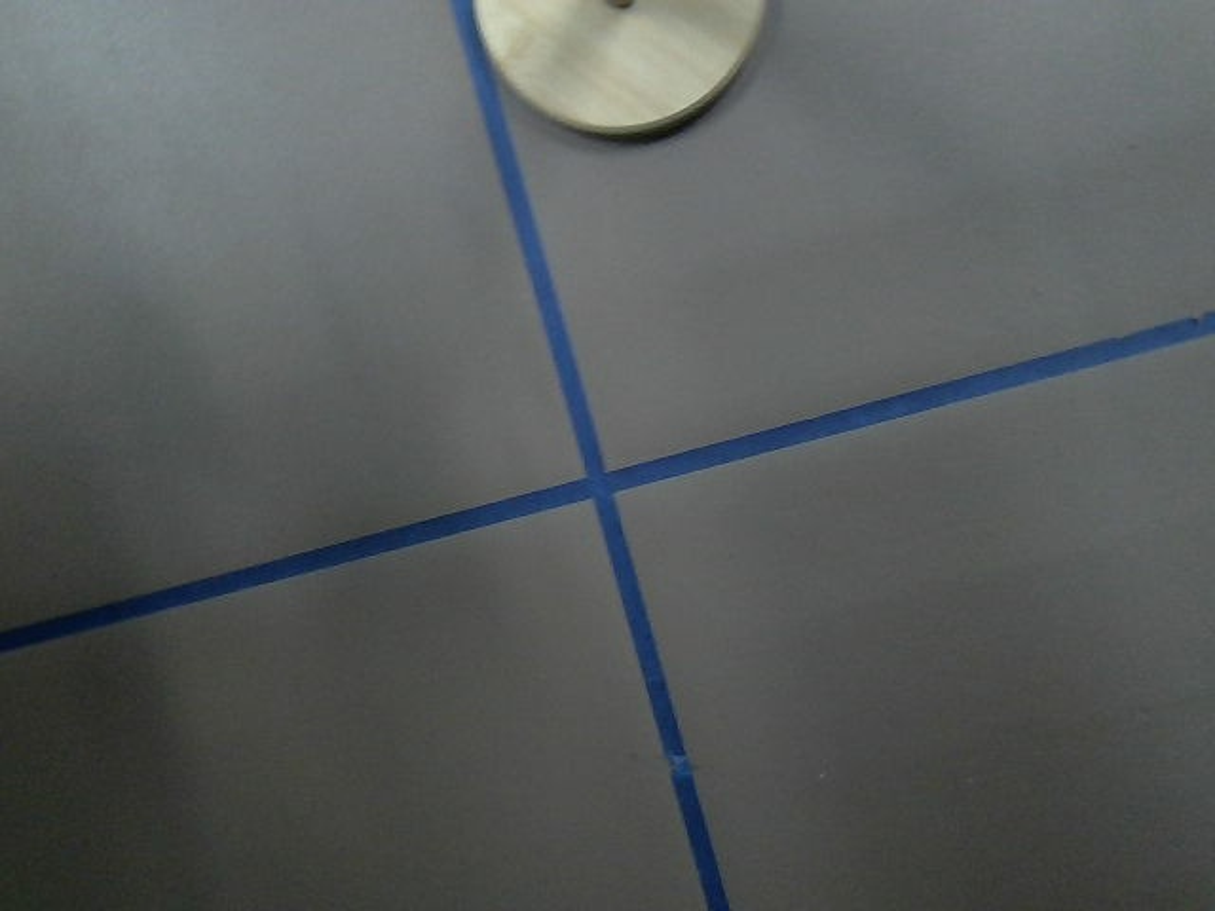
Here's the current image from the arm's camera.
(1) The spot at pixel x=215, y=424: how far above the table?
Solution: 0.000 meters.
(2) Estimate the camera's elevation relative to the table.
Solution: 0.399 meters.
